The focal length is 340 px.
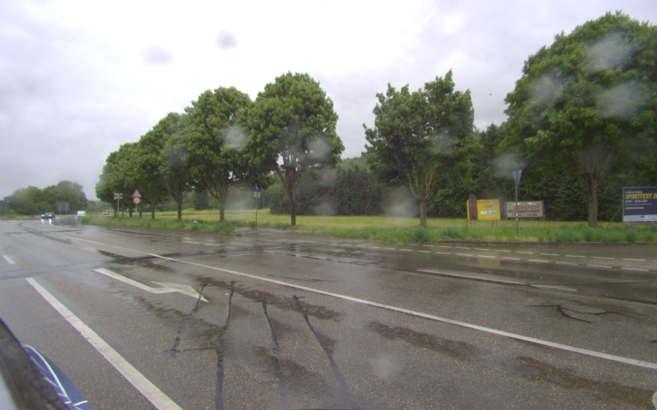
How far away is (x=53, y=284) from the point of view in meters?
6.76

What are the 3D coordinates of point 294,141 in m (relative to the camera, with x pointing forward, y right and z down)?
(25.13, -2.17, -4.45)

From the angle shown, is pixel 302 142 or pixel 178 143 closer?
pixel 302 142

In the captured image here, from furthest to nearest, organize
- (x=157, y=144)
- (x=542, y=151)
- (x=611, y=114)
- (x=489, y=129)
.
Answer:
1. (x=489, y=129)
2. (x=157, y=144)
3. (x=542, y=151)
4. (x=611, y=114)

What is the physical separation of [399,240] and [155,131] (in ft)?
108

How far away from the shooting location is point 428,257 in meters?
15.2

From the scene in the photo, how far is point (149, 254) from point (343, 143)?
1562cm

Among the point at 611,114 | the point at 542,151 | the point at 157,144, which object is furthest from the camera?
the point at 157,144

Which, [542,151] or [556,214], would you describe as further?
[556,214]

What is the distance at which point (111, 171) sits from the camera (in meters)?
58.0

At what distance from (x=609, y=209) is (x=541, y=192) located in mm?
6118

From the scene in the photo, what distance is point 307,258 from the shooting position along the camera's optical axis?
10083 mm

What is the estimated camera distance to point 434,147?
20008 mm

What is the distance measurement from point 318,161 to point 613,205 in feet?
102

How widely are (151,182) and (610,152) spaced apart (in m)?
44.0

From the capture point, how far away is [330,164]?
23655 millimetres

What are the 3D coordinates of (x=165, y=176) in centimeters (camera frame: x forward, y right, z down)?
(3779, -1751, -299)

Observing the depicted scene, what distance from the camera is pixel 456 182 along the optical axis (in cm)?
2100

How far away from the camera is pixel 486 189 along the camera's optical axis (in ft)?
138

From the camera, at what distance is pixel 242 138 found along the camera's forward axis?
2354cm

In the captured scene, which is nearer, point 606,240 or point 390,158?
point 606,240

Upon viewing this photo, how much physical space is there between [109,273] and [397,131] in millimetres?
15722

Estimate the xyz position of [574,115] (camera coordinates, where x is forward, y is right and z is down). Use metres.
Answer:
(16.85, 12.39, -4.25)
